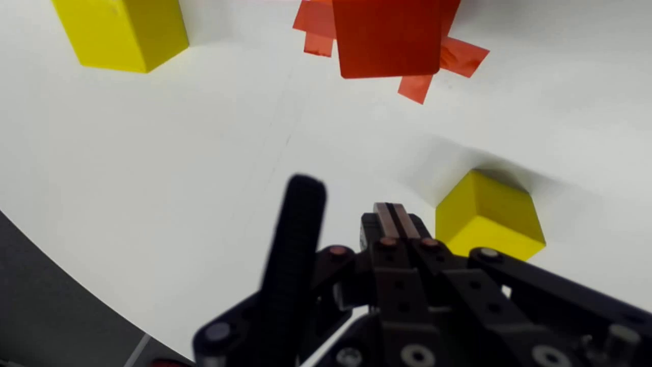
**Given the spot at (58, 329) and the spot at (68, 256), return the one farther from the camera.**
The spot at (58, 329).

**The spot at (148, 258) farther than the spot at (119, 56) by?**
24.6cm.

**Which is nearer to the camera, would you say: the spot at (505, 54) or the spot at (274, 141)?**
The spot at (505, 54).

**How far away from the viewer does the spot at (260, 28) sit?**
22.8cm.

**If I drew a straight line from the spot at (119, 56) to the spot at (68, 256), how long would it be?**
43.1cm.

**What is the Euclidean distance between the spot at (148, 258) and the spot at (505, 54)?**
45.1cm.

